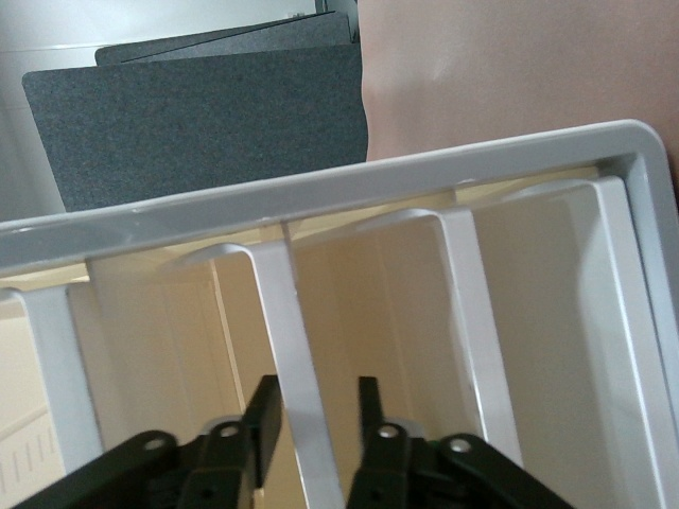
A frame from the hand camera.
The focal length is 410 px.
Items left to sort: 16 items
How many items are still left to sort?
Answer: 16 items
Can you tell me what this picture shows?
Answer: A black two-fingered gripper is held over a light grey plastic bin with upright dividers, with dark grey felt-like panels and a pinkish-brown surface behind it.
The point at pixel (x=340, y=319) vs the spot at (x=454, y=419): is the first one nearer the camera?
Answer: no
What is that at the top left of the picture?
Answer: It is a set of dark grey, felt-like panels with rounded corners.
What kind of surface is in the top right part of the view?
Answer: A smooth, plain pinkish-brown surface
